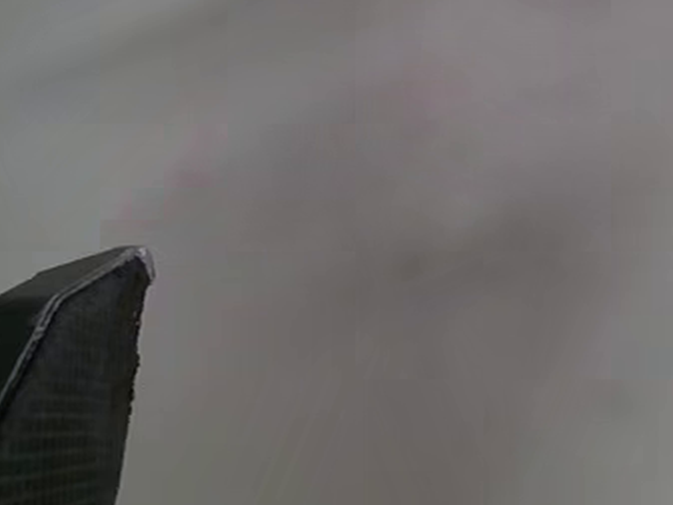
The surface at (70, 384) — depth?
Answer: 7.5 cm
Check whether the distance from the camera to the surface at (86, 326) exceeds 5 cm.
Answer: yep
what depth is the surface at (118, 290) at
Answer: 8.9 cm
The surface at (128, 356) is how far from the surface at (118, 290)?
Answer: 0.9 cm
